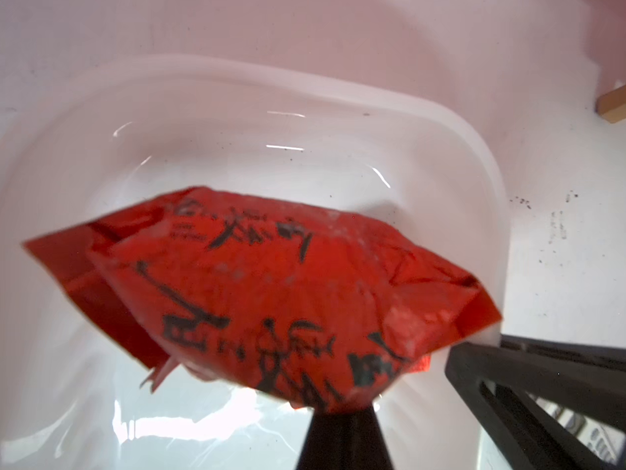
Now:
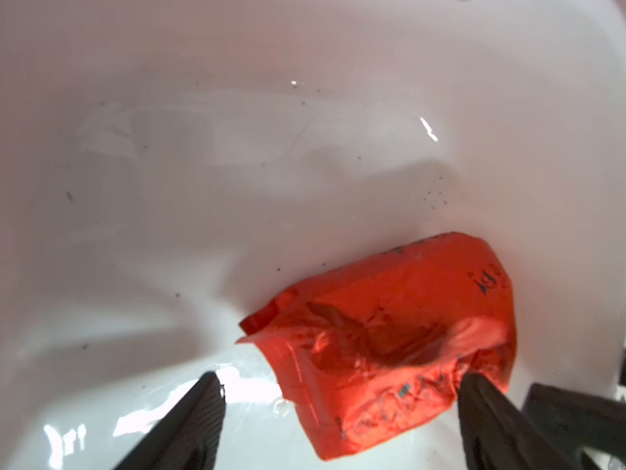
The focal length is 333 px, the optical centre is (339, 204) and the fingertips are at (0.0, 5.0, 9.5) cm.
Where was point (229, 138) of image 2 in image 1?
[240, 176]
